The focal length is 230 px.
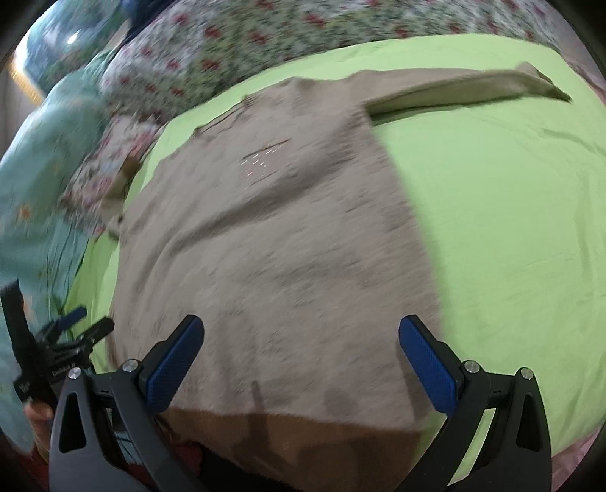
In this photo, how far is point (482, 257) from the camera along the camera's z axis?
137 mm

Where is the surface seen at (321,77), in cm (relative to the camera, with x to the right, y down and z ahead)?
(3.9, -32.9, 35.2)

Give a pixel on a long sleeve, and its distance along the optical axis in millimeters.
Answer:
[466, 85], 174 millimeters

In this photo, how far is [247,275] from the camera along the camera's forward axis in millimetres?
216

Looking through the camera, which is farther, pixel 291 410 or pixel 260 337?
pixel 260 337

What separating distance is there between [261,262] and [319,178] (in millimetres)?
102

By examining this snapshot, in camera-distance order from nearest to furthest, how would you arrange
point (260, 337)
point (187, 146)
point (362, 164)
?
point (260, 337), point (362, 164), point (187, 146)

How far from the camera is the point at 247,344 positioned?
0.187 meters

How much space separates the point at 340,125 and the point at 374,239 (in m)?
0.148

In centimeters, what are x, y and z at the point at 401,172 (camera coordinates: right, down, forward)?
(9.7, -7.6, 20.3)

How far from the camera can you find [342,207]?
0.203m

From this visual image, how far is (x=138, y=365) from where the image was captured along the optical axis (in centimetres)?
6.2

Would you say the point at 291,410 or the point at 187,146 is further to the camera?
the point at 187,146

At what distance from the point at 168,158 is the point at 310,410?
53.4 centimetres

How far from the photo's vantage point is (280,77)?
0.402 m

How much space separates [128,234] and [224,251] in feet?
0.910

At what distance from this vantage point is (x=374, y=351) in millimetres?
143

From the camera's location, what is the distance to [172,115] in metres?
0.575
